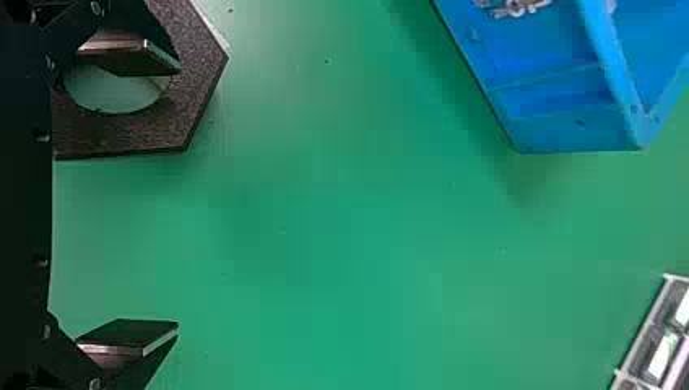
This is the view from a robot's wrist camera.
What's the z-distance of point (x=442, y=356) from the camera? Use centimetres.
Around 32 centimetres.

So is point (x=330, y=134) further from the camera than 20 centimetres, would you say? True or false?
True.

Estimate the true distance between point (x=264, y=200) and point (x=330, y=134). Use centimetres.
Around 7 centimetres.

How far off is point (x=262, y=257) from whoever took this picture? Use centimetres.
Around 24 centimetres.

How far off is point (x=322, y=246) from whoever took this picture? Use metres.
Around 0.26 metres.

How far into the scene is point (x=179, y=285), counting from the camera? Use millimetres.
Around 220 millimetres.

